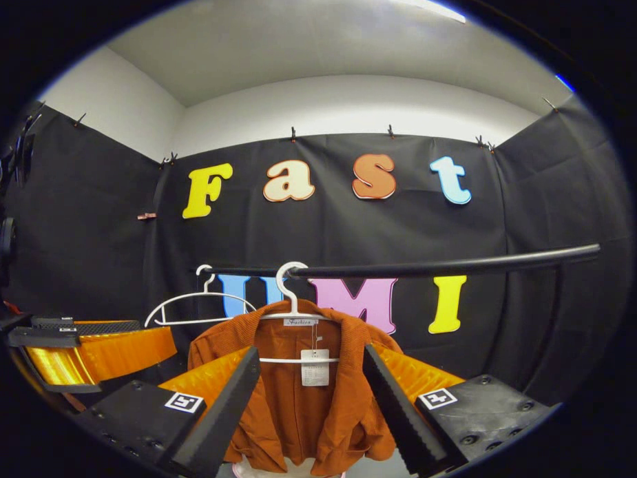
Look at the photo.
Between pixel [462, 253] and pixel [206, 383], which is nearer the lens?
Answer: Pixel [206, 383] is closest.
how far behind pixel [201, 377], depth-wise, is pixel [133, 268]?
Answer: About 70.0 cm further away.
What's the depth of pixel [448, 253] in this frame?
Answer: About 78.7 cm.
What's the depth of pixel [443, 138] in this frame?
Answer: The depth is 92.0 cm.
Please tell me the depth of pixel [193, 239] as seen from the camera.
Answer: Close to 90.1 cm.
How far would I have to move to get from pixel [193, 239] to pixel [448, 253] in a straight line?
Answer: About 111.9 cm, straight-line.
